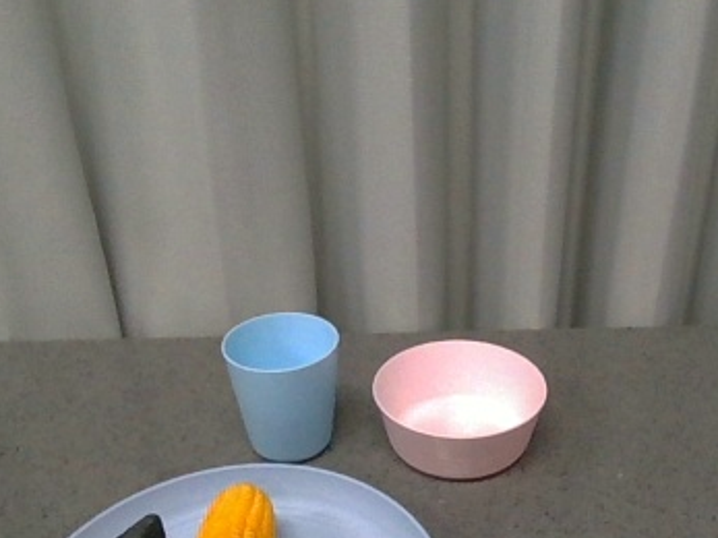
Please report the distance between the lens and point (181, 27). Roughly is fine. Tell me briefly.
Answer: The camera is separated from point (181, 27) by 62 centimeters.
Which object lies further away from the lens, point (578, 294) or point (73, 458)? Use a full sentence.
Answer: In this photo, of point (578, 294) and point (73, 458), the more distant one is point (578, 294).
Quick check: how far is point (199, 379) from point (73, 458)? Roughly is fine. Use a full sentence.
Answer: A straight line from point (199, 379) to point (73, 458) would be 12 centimeters long.
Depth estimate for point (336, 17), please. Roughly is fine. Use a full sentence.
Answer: Relative to the camera, point (336, 17) sits at a depth of 64 centimeters.
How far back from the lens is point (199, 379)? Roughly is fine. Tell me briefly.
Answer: The z-distance from the camera to point (199, 379) is 67 centimeters.
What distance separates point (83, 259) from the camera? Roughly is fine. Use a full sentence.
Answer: In this image, the depth of point (83, 259) is roughly 71 centimeters.
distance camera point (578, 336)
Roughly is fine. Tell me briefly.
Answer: By my estimate, point (578, 336) is 71 centimeters from the camera.
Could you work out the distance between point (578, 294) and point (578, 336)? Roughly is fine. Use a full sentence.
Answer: The actual distance between point (578, 294) and point (578, 336) is close to 5 centimeters.
